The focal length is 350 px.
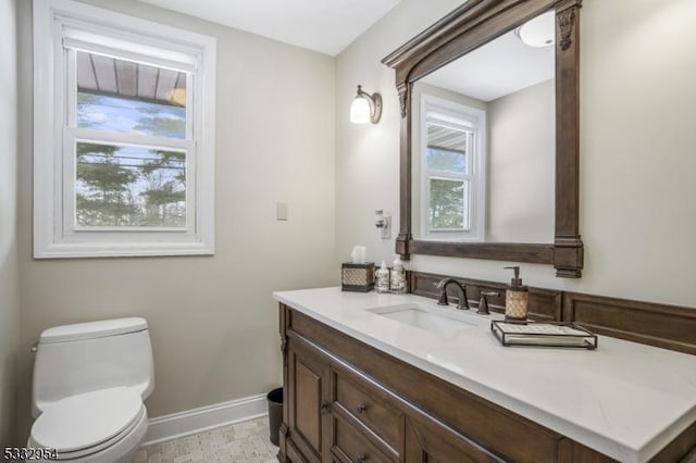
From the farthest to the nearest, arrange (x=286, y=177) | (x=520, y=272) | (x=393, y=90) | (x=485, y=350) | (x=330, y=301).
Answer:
(x=286, y=177) > (x=393, y=90) > (x=330, y=301) > (x=520, y=272) > (x=485, y=350)

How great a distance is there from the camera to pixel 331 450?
136 centimetres

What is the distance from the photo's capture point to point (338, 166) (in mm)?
2570

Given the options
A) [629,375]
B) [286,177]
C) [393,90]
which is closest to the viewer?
[629,375]

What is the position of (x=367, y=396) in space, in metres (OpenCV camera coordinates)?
(0.06, 0.55, 1.17)

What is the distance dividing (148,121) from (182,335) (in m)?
1.30

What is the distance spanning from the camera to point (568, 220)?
1.17m

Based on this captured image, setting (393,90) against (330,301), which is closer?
(330,301)

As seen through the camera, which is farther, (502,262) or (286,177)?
(286,177)

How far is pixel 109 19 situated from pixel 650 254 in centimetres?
266

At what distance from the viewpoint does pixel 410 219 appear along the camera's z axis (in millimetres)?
1866

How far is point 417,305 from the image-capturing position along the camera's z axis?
161cm

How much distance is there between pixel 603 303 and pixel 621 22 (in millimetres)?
858

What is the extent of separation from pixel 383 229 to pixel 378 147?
0.50 m

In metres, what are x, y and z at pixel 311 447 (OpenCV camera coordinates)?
(-0.16, 0.94, 1.53)

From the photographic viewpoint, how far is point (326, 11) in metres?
2.06

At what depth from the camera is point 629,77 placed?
41.3 inches

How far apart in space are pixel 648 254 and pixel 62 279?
251cm

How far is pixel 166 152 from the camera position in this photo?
7.00 feet

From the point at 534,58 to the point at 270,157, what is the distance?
1649mm

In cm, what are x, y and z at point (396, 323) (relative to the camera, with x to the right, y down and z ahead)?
(17, 33, 125)

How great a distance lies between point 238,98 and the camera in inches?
90.0

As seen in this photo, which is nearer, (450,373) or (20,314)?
(450,373)
